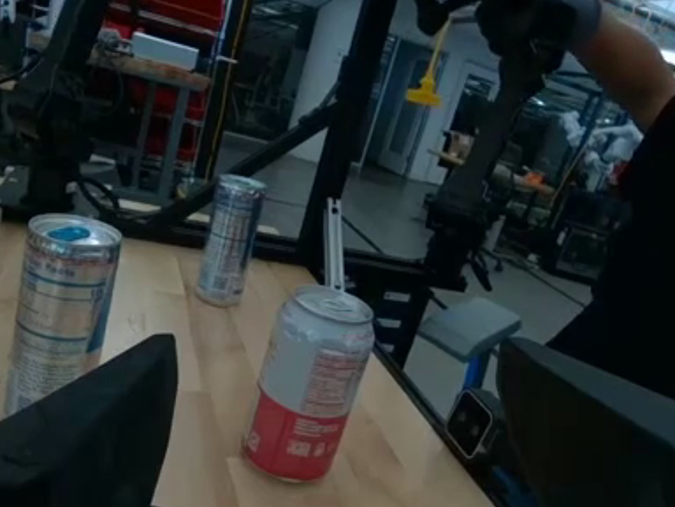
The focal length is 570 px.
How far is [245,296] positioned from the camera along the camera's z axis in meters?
0.668

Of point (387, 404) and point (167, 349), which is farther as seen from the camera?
point (387, 404)

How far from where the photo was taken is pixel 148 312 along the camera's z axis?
1.830 ft

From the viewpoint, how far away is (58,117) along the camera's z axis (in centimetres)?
66.3

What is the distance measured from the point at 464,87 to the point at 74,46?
4.396 meters

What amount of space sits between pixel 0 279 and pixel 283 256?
399 mm

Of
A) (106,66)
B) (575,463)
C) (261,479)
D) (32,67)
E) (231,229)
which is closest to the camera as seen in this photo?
(575,463)

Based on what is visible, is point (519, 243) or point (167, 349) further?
point (519, 243)

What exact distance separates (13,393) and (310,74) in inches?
188.76

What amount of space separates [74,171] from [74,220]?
42.5 cm

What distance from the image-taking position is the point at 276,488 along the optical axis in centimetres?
36.9

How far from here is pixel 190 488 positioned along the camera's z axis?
34.4 centimetres

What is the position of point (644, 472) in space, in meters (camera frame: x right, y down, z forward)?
(0.038, 0.027, 0.072)

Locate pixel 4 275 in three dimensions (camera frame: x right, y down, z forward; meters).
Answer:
(-0.329, 0.022, 0.539)

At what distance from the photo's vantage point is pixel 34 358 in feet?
1.027

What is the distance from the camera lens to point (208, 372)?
0.481 m

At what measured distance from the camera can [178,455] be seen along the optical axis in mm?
371

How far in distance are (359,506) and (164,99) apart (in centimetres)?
341.1

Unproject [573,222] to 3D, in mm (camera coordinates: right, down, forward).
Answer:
(1866, -241, 4647)

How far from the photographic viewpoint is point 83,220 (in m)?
0.341

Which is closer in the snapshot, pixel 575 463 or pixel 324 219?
pixel 575 463

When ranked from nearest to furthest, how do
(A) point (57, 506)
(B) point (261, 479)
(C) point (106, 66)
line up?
(A) point (57, 506), (B) point (261, 479), (C) point (106, 66)

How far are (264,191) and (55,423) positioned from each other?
1.830 ft
